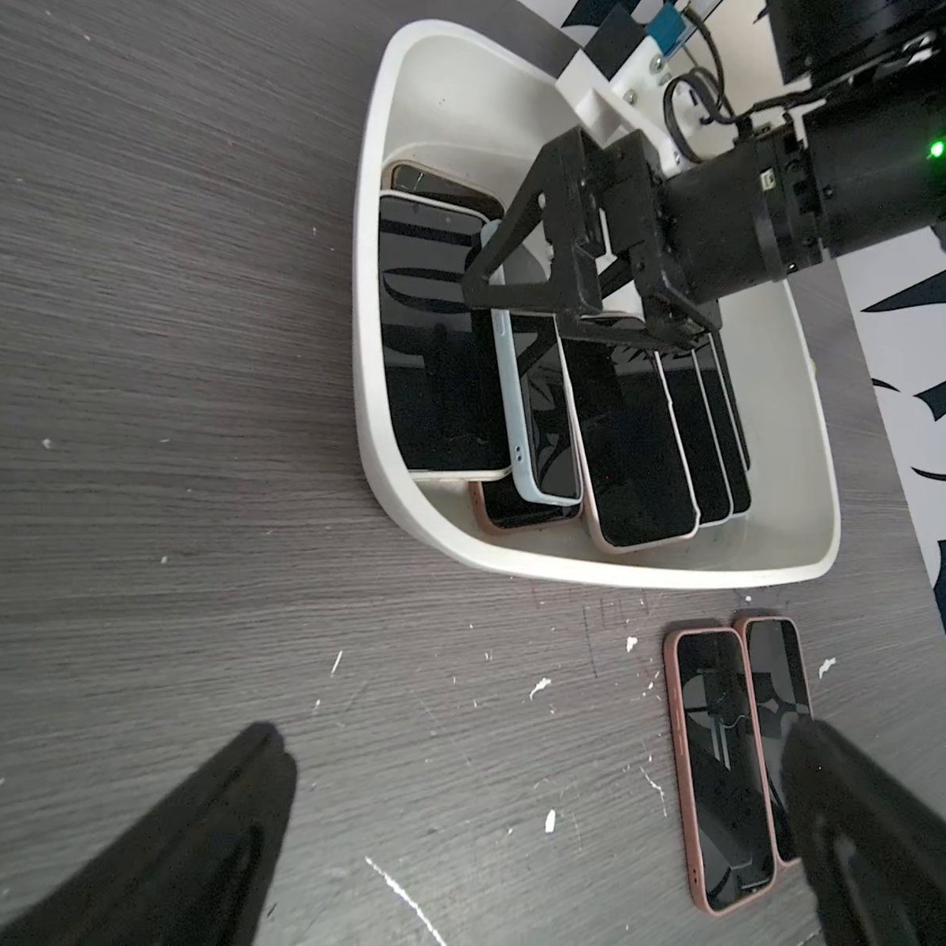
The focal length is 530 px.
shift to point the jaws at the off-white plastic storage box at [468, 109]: 34 mm left and 118 mm up
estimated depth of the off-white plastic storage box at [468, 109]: 313 mm
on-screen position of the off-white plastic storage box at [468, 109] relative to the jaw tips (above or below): above
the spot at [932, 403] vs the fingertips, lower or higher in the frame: higher
